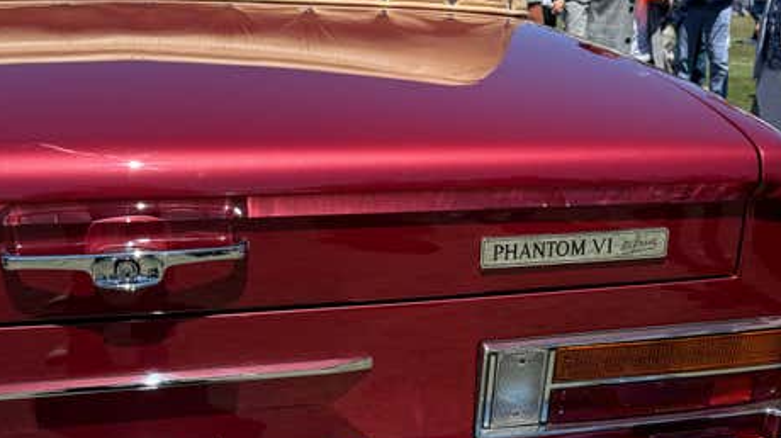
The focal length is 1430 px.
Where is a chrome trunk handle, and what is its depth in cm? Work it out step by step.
Pixel: (123, 263)
Edge pixels: (4, 269), (245, 257)
Size in the image = √((245 − 4)² + (269 − 257)²) = 241 px
Actual size ≈ 25.8 cm
Depth = focal length × actual size / size in the image = 1430 × 25.8 / 241 = 153.1 cm
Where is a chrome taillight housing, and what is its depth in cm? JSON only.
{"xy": [632, 376], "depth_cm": 173.1}
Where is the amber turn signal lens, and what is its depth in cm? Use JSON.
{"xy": [678, 353], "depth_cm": 173.3}
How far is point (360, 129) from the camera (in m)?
1.615
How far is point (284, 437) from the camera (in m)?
1.670
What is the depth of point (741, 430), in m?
1.823
